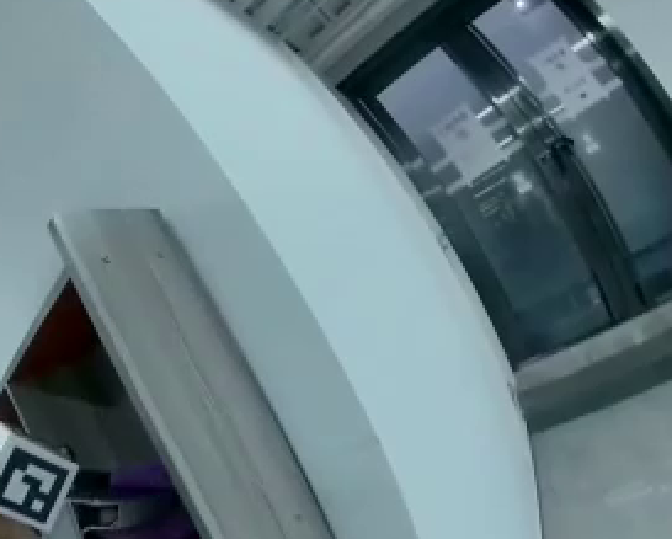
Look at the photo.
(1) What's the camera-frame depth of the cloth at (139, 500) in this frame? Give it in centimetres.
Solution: 26.1 centimetres
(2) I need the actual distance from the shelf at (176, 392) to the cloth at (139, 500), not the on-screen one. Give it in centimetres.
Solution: 13.4 centimetres
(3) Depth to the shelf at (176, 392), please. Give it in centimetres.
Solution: 24.8 centimetres
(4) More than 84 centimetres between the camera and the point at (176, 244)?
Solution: No
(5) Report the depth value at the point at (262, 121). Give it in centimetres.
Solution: 57.7 centimetres
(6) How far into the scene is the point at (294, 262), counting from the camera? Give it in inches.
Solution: 13.8 inches
